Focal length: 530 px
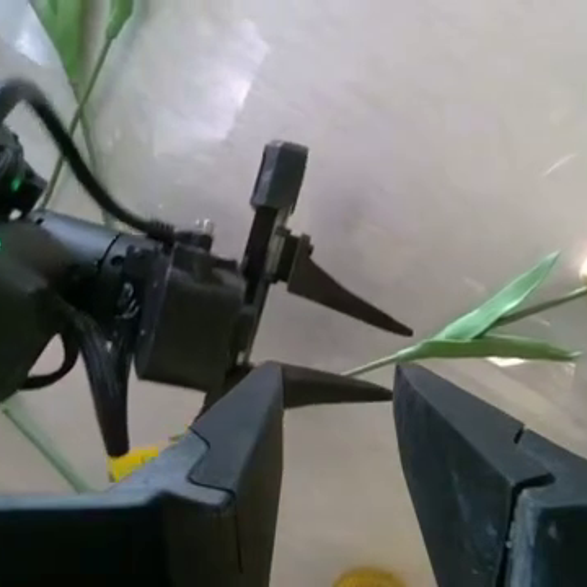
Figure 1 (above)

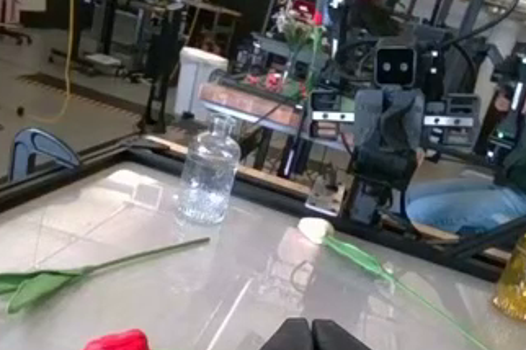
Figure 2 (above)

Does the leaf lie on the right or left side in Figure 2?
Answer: left
